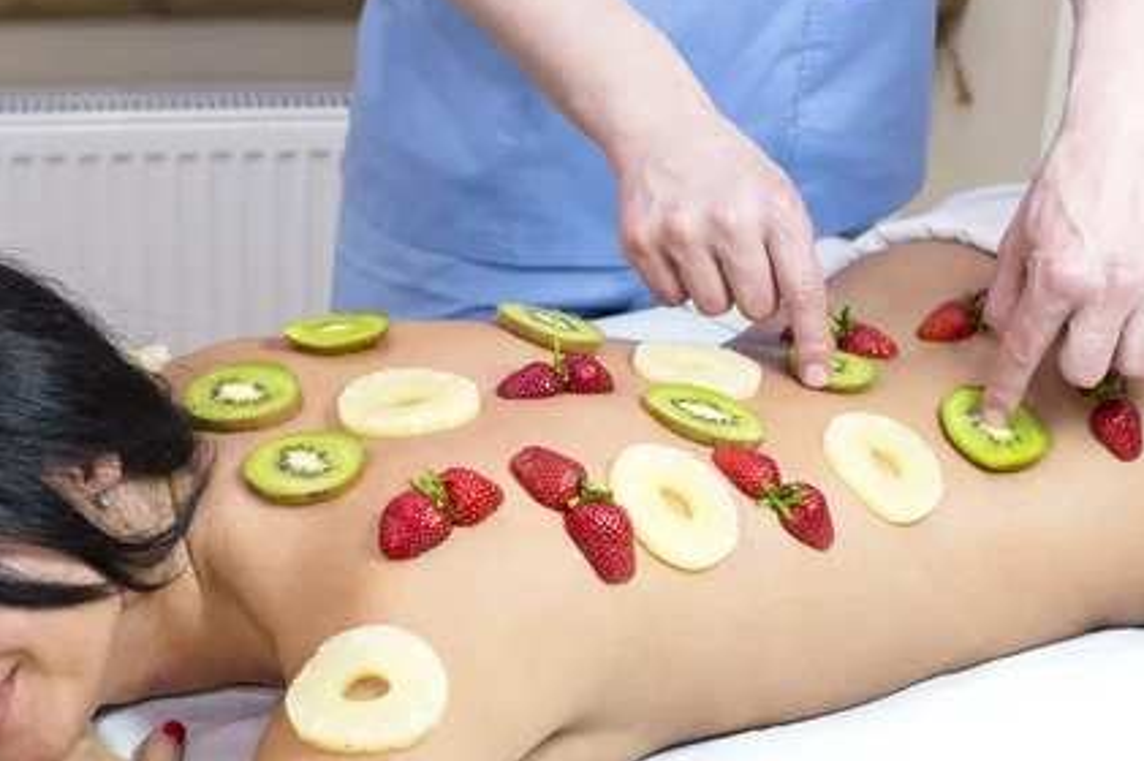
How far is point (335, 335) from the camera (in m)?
1.524
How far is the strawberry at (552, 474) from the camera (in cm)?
131.2
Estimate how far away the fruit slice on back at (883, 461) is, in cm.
142.3
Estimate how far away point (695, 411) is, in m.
1.407
